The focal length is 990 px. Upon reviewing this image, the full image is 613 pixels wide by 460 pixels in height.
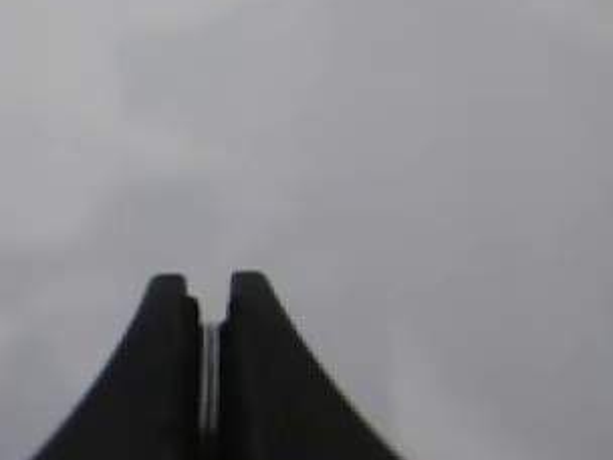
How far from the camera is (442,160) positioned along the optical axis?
0.273 meters

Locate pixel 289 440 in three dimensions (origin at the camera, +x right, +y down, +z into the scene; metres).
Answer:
(-0.002, 0.017, 0.085)

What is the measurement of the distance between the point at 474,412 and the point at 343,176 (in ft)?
0.235

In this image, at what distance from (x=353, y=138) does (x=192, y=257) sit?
5.7 centimetres

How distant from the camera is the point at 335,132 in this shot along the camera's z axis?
11.14 inches

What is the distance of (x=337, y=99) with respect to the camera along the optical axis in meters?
0.287

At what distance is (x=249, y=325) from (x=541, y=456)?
15.3 centimetres

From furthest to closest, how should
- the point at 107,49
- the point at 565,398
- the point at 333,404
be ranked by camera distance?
the point at 107,49
the point at 565,398
the point at 333,404

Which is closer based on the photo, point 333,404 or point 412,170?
point 333,404

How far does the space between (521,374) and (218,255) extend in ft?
0.278

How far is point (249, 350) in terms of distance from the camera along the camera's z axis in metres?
0.100

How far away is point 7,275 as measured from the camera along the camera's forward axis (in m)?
0.289

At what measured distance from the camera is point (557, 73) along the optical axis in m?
0.275

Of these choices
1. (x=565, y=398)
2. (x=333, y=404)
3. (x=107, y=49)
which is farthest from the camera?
(x=107, y=49)

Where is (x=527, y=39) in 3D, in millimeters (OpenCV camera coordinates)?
(62, -53, 280)

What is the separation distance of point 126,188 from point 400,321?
91mm

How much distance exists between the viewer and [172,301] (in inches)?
4.35

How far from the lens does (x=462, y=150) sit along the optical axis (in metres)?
0.272

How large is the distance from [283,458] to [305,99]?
214mm

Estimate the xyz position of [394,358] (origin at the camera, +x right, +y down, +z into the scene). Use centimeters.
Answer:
(2.2, 3.2, 25.6)

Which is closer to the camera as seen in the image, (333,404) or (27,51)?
(333,404)

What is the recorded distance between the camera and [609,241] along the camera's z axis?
255 millimetres
